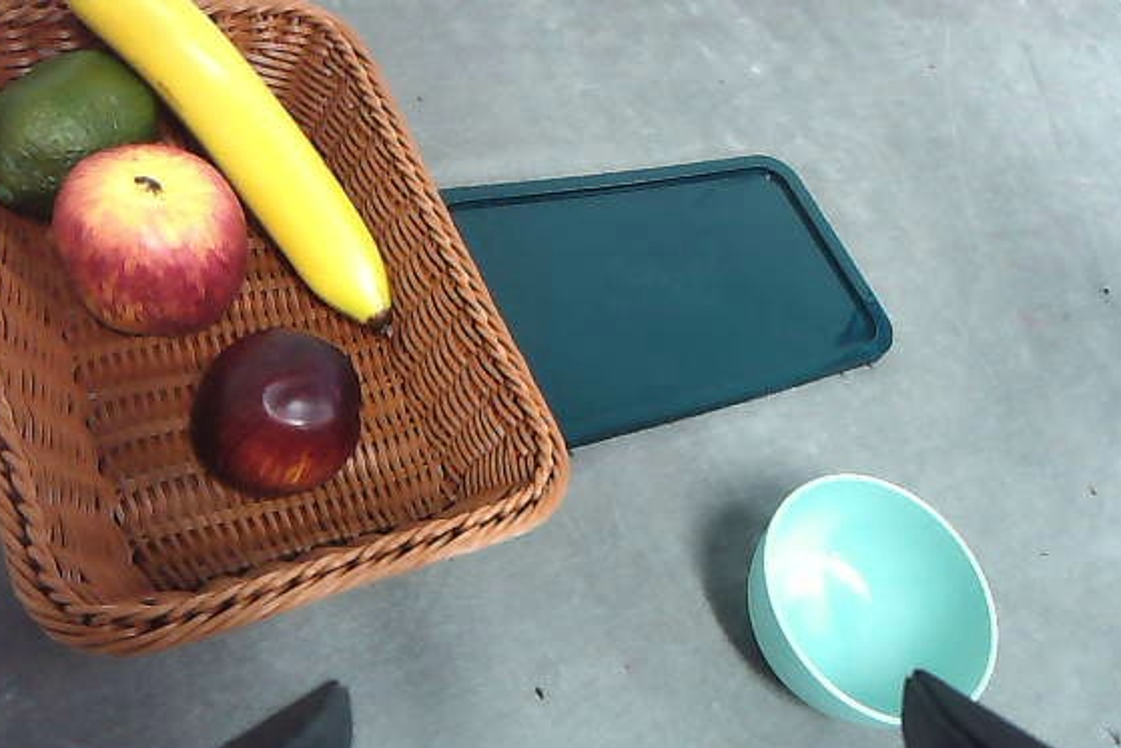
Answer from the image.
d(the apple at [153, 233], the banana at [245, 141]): 7.6 centimeters
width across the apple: 6.9 centimeters
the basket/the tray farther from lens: The tray
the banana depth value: 39.3 centimeters
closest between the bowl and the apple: The apple
